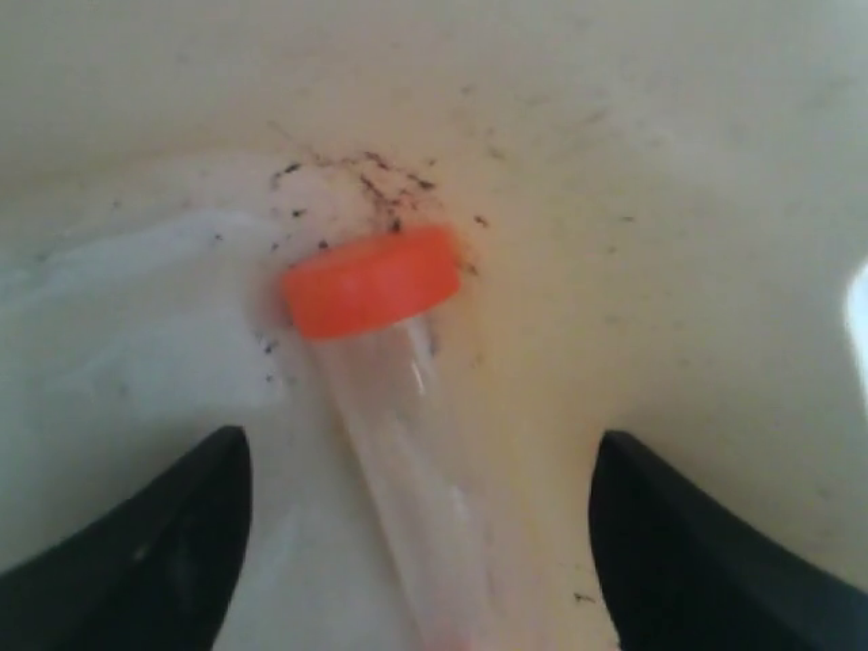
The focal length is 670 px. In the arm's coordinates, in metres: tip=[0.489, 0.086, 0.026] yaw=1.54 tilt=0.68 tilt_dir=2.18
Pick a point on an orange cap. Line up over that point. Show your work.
Orange cap: pixel (369, 284)
Spot straight below the gripper: (362, 448)
Offset right in the image ≈ -0.010 m
Offset up in the image ≈ 0.034 m
Image right, in the arm's axes = (cos(yaw), sin(yaw)) = (cos(1.54), sin(1.54)) = (0.031, 1.000)
Image up, in the arm's axes = (-sin(yaw), cos(yaw)) = (-1.000, 0.031)
Move = offset right * image right + offset up * image up = -0.010 * (0.031, 1.000) + 0.034 * (-1.000, 0.031) = (-0.034, -0.009) m
Goal = tip + move = (0.489, 0.086) + (-0.034, -0.009) = (0.455, 0.077) m
Length of the move = sqrt((-0.034)^2 + (-0.009)^2) = 0.035 m
Lined up before the move (within 0.02 m)? 0.035 >= 0.02, so no
